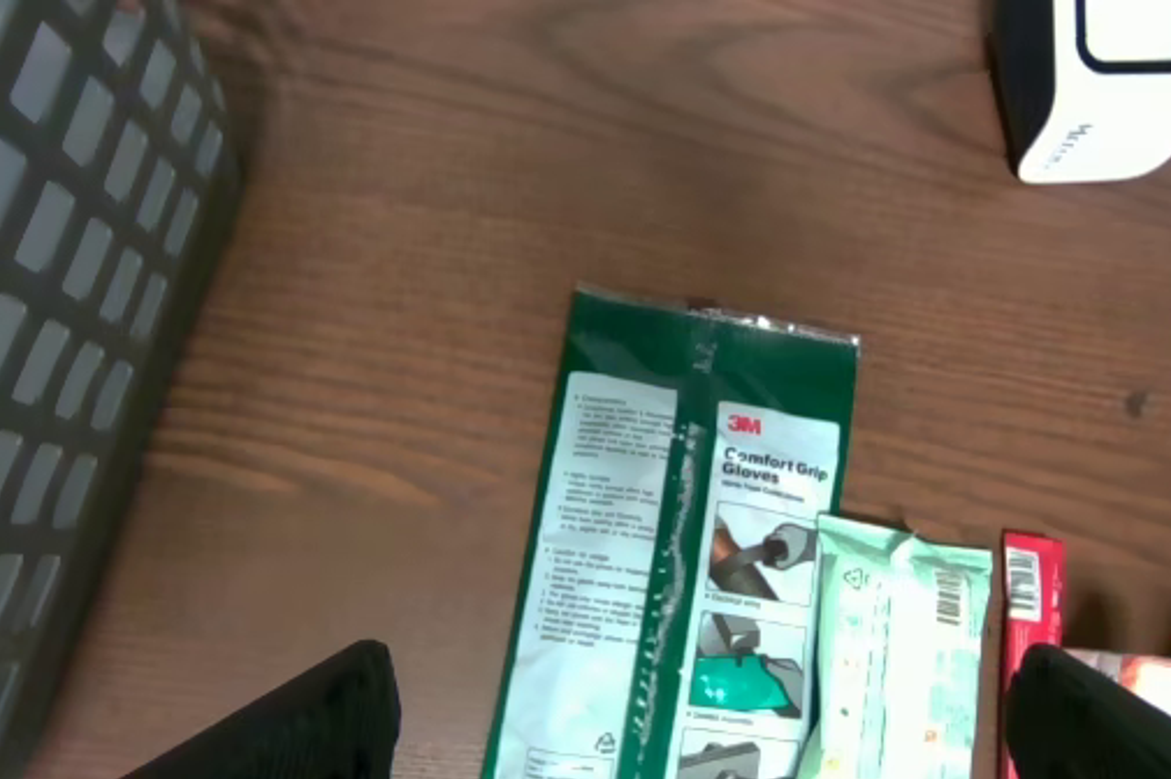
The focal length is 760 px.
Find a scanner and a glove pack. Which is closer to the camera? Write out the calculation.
Scanner: at (1109, 105), depth ≈ 36.0 cm
Glove pack: at (671, 578), depth ≈ 32.1 cm
Comparison: 32.1 < 36.0
Answer: glove pack
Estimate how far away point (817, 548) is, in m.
0.337
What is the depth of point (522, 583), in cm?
32.3
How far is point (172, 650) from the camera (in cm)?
30.4
